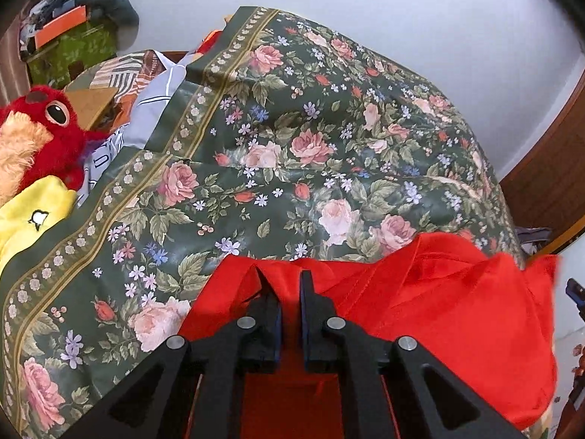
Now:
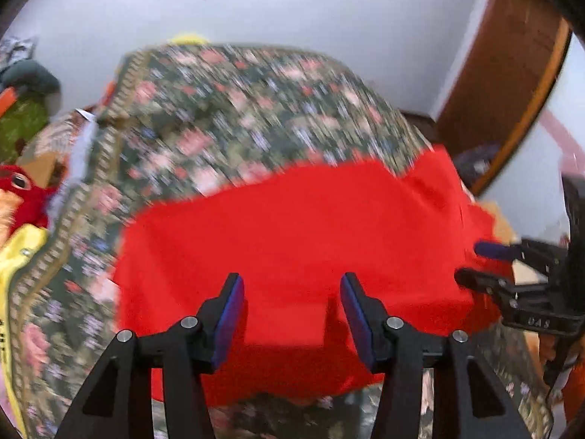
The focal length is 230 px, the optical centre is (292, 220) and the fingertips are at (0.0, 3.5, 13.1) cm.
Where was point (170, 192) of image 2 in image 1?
[278, 209]
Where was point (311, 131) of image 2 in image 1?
[458, 197]
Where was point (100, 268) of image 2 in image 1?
[150, 292]
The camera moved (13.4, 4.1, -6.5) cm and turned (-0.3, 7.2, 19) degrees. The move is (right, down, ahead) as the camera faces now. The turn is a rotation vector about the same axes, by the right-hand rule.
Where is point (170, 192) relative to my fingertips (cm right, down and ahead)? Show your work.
In image 1: (278, 209)
Lens distortion: too large to triangulate
Estimated depth ≈ 29.8 cm
Right of the camera ≈ -17.7 cm
Down from the camera ≈ -4.1 cm
From the fingertips = (right, down, depth) - fingertips = (-17.7, -4.1, 29.8) - (0.0, 3.5, 13.1) = (-17.7, -7.6, 16.7) cm
Would the fingertips close on that exact spot? no
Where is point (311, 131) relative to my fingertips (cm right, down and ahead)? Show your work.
In image 1: (458, 197)
Lens distortion: too large to triangulate
Estimated depth ≈ 32.1 cm
Right of the camera ≈ 2.7 cm
Down from the camera ≈ -13.2 cm
From the fingertips = (right, down, depth) - fingertips = (2.7, -13.2, 32.1) - (0.0, 3.5, 13.1) = (2.7, -16.7, 19.0) cm
Would the fingertips close on that exact spot? no
